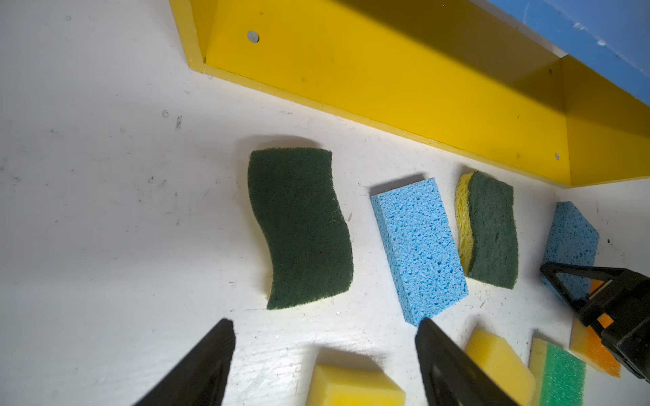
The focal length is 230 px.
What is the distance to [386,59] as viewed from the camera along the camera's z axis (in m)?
0.240

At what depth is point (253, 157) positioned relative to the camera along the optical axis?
0.566 feet

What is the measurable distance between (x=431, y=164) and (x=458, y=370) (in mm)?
225

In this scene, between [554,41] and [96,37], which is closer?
[554,41]

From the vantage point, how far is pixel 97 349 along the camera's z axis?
14.4cm

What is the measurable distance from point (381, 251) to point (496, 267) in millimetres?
134

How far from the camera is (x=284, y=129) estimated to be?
20.4 centimetres

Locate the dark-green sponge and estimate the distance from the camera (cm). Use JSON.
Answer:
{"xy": [299, 225], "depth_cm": 17.3}

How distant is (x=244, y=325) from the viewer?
0.174 m

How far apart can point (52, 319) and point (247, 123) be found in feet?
0.565

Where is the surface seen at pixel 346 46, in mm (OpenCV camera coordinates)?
(22, -140, 224)

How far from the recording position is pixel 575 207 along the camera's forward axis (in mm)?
323

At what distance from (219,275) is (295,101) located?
0.496ft

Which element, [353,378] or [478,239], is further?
[478,239]

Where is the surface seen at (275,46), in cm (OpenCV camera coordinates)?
(-4.2, -12.3, 19.8)

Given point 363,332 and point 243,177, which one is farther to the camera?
point 363,332

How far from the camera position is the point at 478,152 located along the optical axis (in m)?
0.274

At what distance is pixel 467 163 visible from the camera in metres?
0.280
